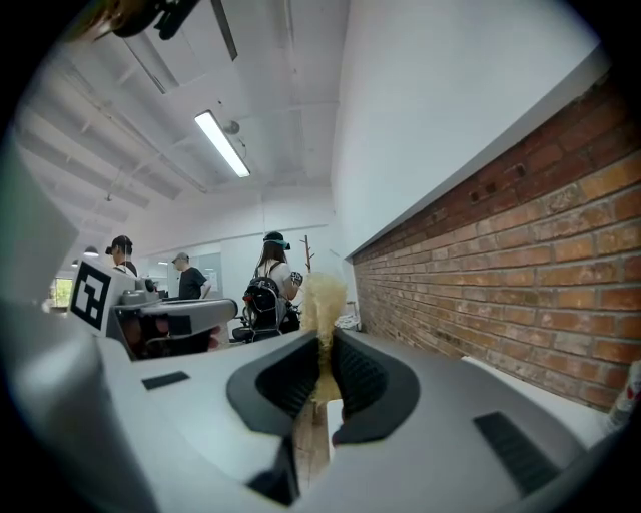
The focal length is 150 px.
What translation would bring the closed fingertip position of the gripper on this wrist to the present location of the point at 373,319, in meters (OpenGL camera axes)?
(0.606, -0.771, -1.685)

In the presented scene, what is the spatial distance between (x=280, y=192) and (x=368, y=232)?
2.445m

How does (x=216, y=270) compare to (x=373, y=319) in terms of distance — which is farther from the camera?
(x=216, y=270)

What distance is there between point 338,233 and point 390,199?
212.1 centimetres

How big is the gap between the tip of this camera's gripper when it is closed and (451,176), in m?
0.563

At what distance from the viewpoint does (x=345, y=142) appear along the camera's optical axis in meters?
1.455

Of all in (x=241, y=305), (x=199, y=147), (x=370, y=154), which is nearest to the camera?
(x=370, y=154)

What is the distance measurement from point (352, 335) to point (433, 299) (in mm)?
840

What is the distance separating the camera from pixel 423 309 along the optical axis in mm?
786

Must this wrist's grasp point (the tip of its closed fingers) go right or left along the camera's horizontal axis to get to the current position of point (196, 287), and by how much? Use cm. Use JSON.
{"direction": "left", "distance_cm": 168.7}

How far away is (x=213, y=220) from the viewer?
9.392 ft

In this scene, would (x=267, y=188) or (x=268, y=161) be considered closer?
(x=268, y=161)

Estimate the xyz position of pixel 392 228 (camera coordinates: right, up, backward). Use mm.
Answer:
(459, 176, -993)

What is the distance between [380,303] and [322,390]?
1.582m

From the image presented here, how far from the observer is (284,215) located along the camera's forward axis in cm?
292.6

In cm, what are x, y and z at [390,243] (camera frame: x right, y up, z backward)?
(51.5, 8.3, -116.0)

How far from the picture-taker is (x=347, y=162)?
5.027 feet

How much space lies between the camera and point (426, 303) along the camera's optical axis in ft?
2.487

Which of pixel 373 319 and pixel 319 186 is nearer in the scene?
pixel 373 319

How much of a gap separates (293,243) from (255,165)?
166.4 centimetres

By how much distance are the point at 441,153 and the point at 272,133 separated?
2.374 meters

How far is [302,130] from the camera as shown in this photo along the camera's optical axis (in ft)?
5.987

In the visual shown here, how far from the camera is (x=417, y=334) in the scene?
0.842m

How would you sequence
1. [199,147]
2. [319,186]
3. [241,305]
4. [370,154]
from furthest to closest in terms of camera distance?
1. [319,186]
2. [241,305]
3. [199,147]
4. [370,154]

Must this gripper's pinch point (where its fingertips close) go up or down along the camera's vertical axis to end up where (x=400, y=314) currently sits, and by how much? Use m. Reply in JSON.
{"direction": "down", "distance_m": 0.419}

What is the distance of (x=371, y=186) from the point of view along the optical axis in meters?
1.017

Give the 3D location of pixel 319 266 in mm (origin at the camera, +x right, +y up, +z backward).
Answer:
(-110, -219, -2805)
